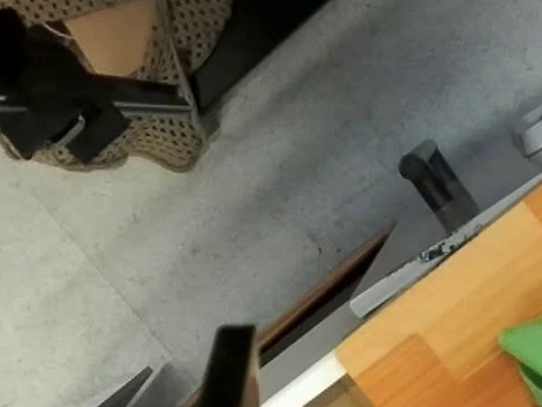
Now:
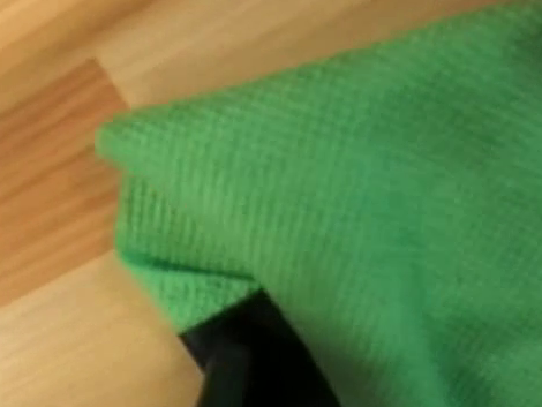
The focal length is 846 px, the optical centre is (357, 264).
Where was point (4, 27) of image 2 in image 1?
out of view
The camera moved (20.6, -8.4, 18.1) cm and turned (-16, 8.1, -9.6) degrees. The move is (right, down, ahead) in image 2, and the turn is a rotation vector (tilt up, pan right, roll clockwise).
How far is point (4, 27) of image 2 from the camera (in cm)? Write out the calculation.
Match in image 1: out of view, so can't triangulate
Depth by eye ≈ 15.3 cm
